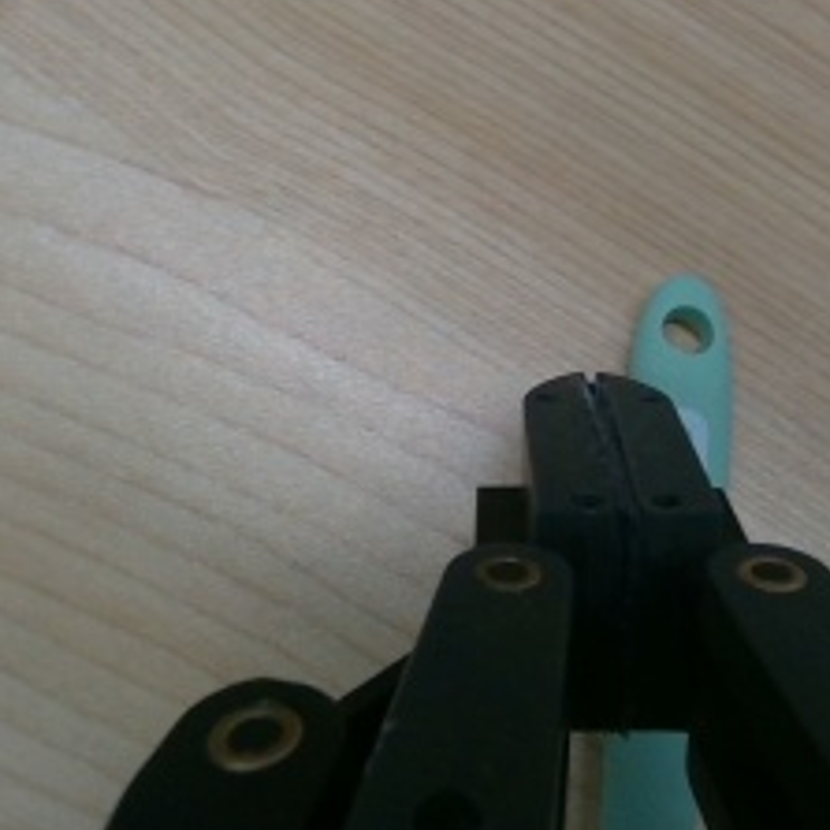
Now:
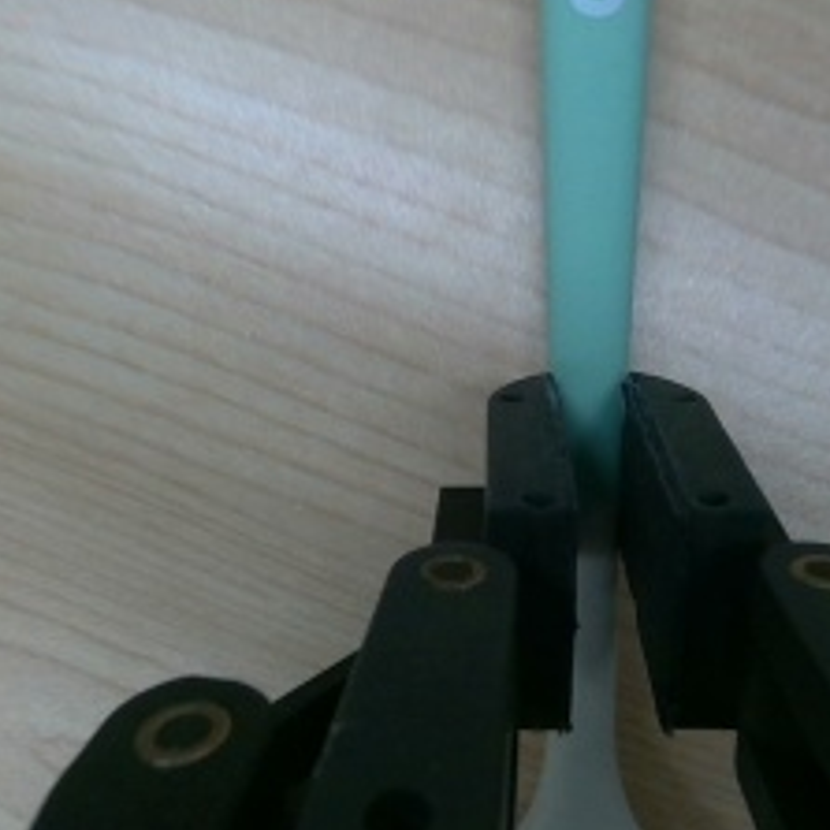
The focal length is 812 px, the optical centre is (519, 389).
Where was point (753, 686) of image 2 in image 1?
on the gripper
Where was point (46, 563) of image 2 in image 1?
out of view
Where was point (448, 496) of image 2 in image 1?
on the gripper
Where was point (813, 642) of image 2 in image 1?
on the gripper
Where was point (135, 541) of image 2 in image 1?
out of view
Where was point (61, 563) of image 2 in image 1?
out of view
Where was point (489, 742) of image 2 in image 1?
on the gripper
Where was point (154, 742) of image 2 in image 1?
on the gripper
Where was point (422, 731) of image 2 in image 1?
on the gripper
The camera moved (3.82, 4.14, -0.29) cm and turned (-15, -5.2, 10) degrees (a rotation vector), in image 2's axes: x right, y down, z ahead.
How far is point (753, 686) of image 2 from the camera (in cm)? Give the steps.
In image 1: it moves with the camera, so can't triangulate
Depth by eye ~ 7.4 cm
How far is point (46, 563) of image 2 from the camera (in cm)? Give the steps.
In image 1: out of view, so can't triangulate
Depth by eye ~ 11.9 cm
